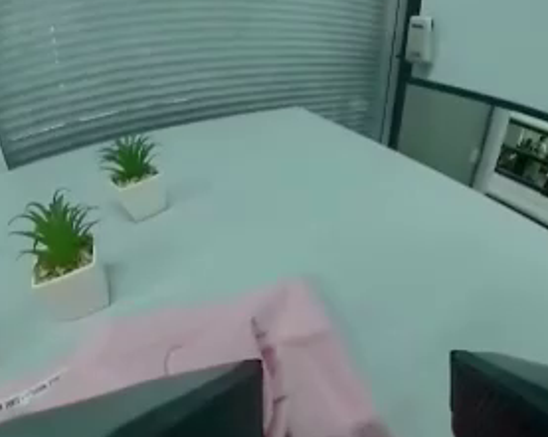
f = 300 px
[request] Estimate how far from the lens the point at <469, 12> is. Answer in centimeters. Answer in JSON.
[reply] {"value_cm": 51.7}
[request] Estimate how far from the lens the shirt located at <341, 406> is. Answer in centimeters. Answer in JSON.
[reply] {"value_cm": 14.3}
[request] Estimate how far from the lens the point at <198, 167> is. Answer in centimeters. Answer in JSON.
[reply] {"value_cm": 44.9}
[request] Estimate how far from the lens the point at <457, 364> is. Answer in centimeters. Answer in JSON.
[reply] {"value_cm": 7.4}
